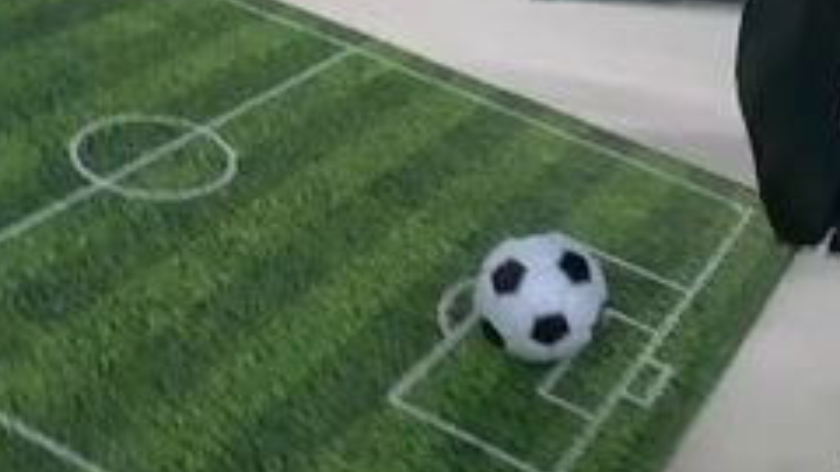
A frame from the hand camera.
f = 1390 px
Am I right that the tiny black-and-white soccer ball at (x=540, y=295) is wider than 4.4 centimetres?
no

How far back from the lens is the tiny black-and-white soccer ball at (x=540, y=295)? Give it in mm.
234

